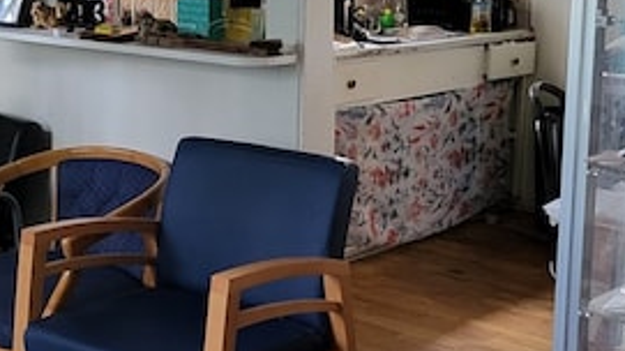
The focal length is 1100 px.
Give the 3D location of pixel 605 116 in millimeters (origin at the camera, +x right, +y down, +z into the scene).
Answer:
(574, -118, 2262)

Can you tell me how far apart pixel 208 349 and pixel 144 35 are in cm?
110

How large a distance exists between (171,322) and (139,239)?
1.78 feet

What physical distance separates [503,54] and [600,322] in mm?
3014

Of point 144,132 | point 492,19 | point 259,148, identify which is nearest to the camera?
point 259,148

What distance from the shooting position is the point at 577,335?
2303mm

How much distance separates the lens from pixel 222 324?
218cm

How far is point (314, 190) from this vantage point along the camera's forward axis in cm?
254

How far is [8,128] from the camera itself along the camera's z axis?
3351 mm

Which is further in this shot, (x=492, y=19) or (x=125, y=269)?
(x=492, y=19)

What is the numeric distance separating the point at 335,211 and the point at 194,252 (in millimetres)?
406

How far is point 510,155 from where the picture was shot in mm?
5499

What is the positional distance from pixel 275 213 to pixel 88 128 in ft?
3.15

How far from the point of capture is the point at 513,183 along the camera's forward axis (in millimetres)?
5531

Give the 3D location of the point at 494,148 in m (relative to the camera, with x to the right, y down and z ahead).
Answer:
(0.85, -0.13, 5.36)

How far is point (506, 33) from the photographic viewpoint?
5.24m

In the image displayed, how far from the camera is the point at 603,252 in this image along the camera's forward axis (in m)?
2.34

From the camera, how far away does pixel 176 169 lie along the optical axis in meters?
2.76

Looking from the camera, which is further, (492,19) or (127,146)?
(492,19)

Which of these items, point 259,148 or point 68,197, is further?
point 68,197

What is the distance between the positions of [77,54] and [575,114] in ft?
5.38

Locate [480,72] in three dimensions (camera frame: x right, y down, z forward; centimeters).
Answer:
(76, -47, 512)

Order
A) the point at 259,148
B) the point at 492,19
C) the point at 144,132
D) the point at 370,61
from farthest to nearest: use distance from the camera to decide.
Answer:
the point at 492,19 → the point at 370,61 → the point at 144,132 → the point at 259,148
